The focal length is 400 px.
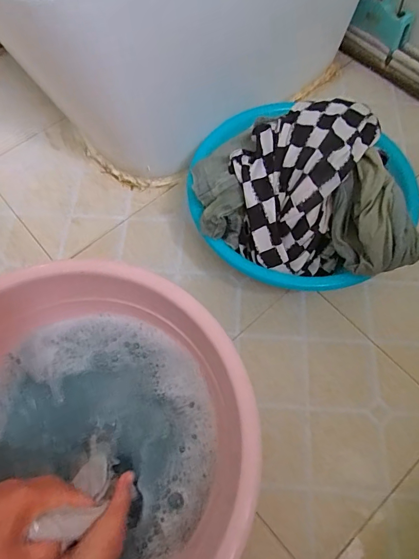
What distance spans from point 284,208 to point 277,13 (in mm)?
329

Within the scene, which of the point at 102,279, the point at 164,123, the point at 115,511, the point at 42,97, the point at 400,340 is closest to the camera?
the point at 115,511

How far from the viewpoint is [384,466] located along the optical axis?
55.5 centimetres

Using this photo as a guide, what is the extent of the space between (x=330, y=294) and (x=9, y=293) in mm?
475

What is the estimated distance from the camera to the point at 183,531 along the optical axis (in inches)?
18.21

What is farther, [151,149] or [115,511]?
[151,149]

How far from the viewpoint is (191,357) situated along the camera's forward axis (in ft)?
1.720

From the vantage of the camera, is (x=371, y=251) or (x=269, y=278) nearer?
(x=371, y=251)

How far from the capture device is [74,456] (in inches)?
20.28

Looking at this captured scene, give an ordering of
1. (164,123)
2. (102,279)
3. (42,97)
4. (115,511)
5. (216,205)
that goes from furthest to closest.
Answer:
(42,97), (164,123), (216,205), (102,279), (115,511)

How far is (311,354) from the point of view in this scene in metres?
0.617

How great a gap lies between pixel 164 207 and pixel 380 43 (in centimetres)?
57.5

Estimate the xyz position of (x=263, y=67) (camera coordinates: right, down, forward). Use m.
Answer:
(0.095, -0.374, 0.704)

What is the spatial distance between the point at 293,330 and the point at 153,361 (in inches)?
9.11

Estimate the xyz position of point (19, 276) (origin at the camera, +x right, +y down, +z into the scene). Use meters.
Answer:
(-0.235, -0.004, 0.494)

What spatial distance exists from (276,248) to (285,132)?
161 mm

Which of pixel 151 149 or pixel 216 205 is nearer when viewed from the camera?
pixel 216 205

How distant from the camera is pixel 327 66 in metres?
0.892

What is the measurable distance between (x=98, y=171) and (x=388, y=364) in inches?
24.72

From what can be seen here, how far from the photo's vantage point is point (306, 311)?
0.647 metres

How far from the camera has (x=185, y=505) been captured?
0.473 metres

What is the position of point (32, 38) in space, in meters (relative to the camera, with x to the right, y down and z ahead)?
(-0.224, -0.305, 0.507)

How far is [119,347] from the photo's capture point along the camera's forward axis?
0.550 meters
